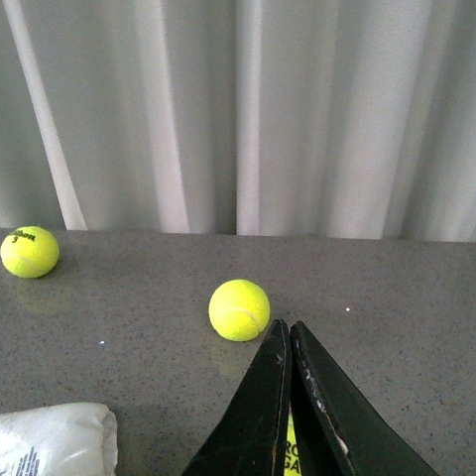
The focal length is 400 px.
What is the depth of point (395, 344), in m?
0.446
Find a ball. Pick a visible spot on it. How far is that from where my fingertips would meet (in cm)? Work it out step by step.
Where the fingertips would meet: at (278, 331), depth: about 10.0 cm
Ball: at (239, 304), depth: about 41.7 cm
Ahead = object depth - fingertip depth = 41.7 - 10.0 = 31.7 cm
Right of the fingertips: about -1.6 cm
Down from the fingertips: about 4.3 cm
Total distance = sqrt(ahead^2 + right^2 + down^2) = sqrt(31.7^2 + (-1.6)^2 + 4.3^2) = 32.0 cm
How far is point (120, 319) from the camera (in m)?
0.480
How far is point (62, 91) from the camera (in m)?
0.528
